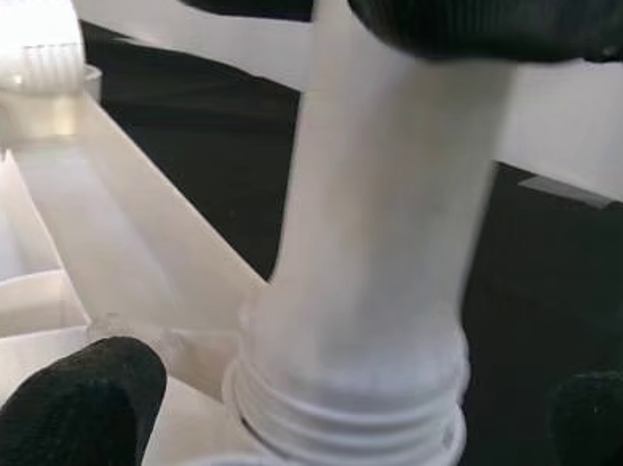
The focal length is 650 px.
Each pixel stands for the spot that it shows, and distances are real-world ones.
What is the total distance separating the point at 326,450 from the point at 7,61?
28.0 cm

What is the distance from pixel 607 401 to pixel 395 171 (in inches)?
1.90

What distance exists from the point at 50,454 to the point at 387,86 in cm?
7.1

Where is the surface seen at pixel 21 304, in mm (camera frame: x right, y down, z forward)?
(-79, 19, 175)

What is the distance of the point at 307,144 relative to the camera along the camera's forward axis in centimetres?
11.9

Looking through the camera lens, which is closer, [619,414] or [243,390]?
[619,414]

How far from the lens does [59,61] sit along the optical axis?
336 mm

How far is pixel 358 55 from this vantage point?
104 mm

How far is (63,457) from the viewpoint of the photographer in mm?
67

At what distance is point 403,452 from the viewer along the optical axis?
12.9cm

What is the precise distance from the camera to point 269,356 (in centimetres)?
13.0

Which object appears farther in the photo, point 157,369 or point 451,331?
point 451,331

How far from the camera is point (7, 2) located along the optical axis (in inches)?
12.83

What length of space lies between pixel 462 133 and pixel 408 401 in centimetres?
5.3

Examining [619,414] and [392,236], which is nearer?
[619,414]

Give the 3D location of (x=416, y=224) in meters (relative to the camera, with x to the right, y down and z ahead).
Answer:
(0.018, -0.001, 0.113)

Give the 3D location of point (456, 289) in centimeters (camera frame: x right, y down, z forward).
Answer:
(2.8, 1.1, 12.7)

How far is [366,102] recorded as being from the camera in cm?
10.6

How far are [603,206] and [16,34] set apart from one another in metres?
0.358

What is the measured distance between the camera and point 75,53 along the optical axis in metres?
0.340
